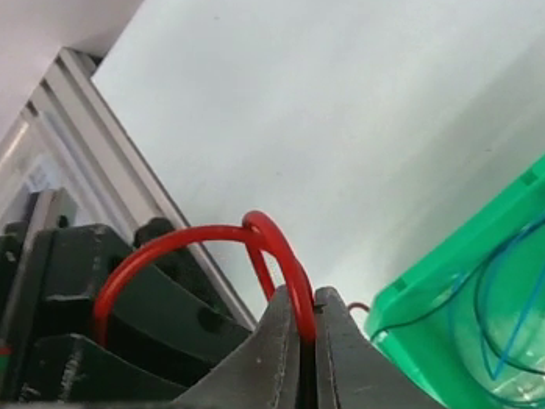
Please determine how far apart the spot at pixel [141, 178] and the spot at pixel [400, 27] are. In mm, please. Format: JSON
Answer:
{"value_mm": 259}
What's the distance to the spot at pixel [116, 378] from the camera position? In mm, please. Format: JSON
Answer:
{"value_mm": 131}
Distance to the spot at pixel [5, 108] exceeds distance to the spot at pixel [141, 178] by how much? In mm, please. Format: JSON
Answer:
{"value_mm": 85}
